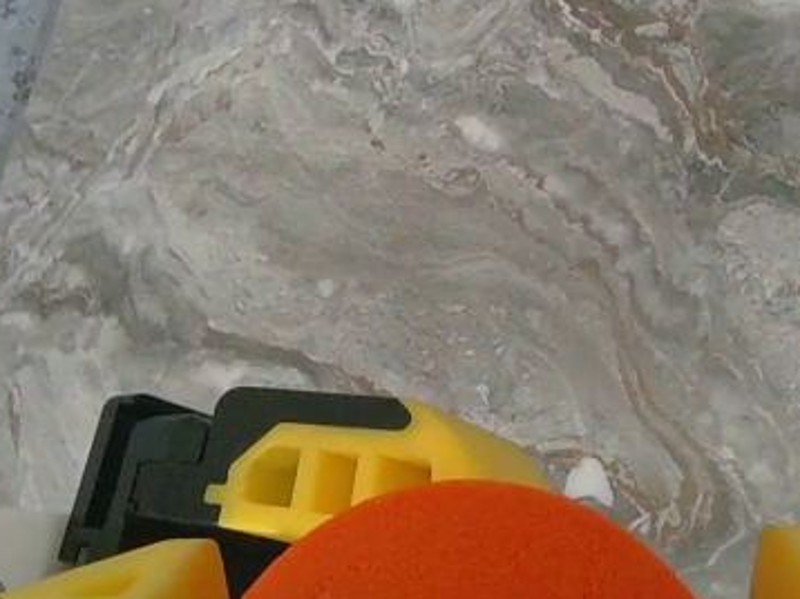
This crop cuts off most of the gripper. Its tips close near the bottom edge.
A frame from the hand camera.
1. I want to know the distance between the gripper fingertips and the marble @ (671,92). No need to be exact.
Approximately 32 centimeters.
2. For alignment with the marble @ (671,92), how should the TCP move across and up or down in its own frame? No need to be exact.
Right by 9 centimeters, then down by 3 centimeters.
